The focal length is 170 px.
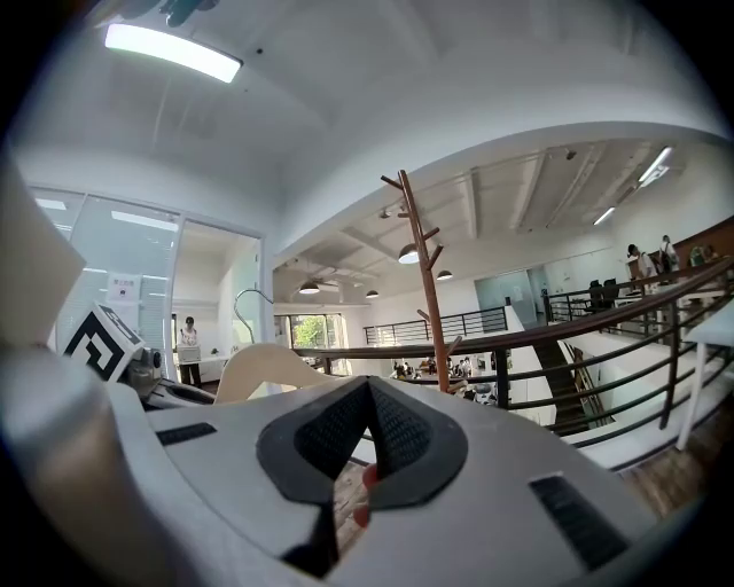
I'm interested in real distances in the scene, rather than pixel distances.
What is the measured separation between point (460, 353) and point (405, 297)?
5.891m

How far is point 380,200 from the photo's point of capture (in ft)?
4.435

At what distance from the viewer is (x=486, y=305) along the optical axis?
17.541 ft

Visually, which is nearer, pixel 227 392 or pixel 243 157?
pixel 227 392

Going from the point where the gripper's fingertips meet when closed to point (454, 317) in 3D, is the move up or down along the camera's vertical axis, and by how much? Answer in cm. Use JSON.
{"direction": "down", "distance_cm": 87.3}

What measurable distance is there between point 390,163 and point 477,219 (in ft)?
15.266

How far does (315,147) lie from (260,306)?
2.192 metres

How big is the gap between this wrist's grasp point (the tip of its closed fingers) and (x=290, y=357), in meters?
0.131

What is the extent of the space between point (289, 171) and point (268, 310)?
6.806ft

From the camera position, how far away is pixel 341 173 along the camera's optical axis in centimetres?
153.1

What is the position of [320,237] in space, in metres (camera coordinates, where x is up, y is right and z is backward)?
(0.584, -0.541, -1.805)

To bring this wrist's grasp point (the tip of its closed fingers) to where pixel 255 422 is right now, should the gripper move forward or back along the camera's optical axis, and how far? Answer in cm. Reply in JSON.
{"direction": "back", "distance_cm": 5.6}

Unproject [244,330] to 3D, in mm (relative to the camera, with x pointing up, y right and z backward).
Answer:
(-494, -1564, -1860)

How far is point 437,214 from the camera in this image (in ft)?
13.851

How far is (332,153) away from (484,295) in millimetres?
6069

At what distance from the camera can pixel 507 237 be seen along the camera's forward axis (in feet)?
15.862

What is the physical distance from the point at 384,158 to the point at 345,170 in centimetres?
45.3

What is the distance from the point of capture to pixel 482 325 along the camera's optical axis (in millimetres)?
5287

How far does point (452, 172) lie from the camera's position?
42.61 inches

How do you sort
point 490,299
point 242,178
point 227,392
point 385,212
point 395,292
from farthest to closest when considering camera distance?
point 395,292
point 490,299
point 385,212
point 242,178
point 227,392

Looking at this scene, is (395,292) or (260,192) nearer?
(260,192)

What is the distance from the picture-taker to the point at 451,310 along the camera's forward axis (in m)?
5.918

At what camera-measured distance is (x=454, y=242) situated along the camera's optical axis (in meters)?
5.861

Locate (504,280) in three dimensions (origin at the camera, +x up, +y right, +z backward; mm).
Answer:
(379, 4616, -5101)

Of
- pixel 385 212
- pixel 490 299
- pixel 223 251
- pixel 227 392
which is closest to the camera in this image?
pixel 227 392

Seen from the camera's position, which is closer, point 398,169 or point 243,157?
point 398,169

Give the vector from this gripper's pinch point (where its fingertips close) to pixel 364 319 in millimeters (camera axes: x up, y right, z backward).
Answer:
(-1157, -252, -7278)
